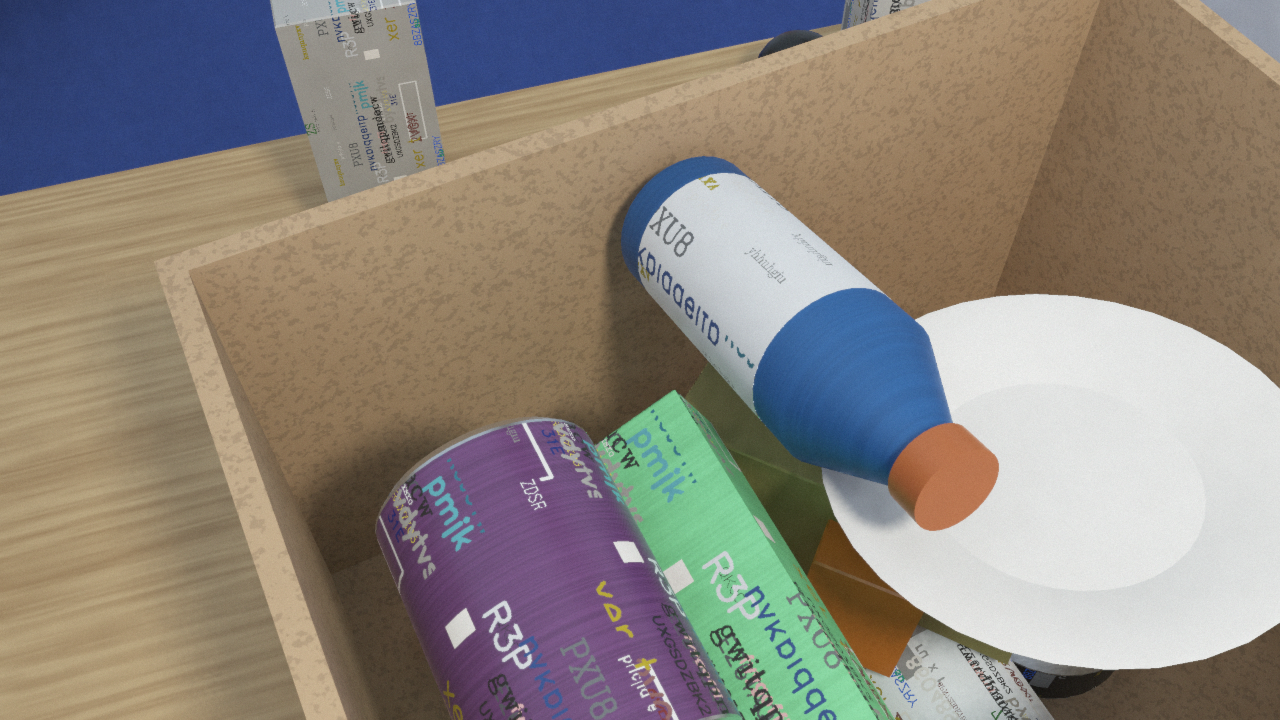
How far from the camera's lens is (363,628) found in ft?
1.78

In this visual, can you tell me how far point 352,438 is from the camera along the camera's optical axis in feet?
1.61

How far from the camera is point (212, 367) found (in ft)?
1.19

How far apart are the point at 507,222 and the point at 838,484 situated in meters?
0.15

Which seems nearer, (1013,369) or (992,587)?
(992,587)

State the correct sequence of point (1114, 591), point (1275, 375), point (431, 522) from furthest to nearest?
point (1275, 375), point (1114, 591), point (431, 522)

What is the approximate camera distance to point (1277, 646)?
535 mm

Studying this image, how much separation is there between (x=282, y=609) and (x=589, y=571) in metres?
0.08

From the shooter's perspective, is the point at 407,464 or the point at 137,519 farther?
the point at 137,519

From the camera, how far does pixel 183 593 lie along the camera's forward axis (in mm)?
557

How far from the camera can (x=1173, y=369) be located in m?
0.42

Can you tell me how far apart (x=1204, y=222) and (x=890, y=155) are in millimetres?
132

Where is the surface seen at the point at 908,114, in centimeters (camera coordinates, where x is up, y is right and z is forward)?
(10.4, 11.3, 50.1)

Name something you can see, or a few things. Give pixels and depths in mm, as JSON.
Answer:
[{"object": "plate", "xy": [1092, 488], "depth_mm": 397}, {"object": "box", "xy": [361, 89], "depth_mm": 575}]

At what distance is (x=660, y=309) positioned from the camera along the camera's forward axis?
523 millimetres

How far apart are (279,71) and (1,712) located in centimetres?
165.8

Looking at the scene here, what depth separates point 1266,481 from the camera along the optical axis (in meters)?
0.38

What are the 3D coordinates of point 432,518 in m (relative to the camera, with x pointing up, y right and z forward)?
(-0.045, -0.060, 0.340)
